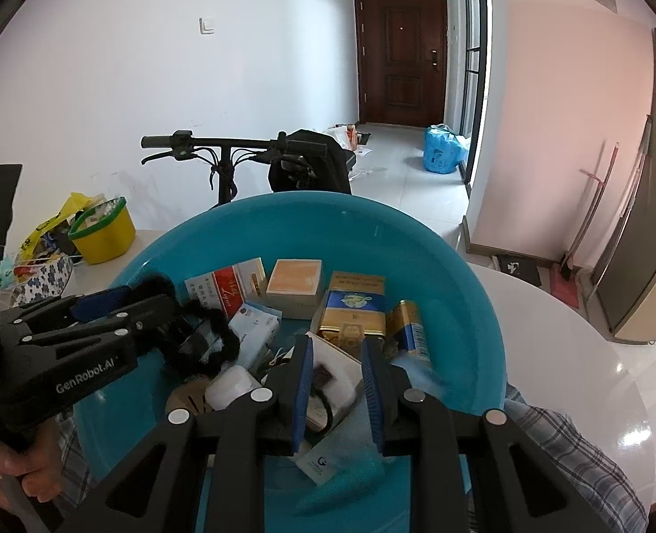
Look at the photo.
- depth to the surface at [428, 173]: 223.0 centimetres
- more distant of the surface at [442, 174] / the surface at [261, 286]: the surface at [442, 174]
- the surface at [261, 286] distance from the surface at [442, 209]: 178.5 centimetres
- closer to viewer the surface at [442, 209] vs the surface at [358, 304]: the surface at [358, 304]
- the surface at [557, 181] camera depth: 95.9 centimetres
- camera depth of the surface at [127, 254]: 42.8 centimetres
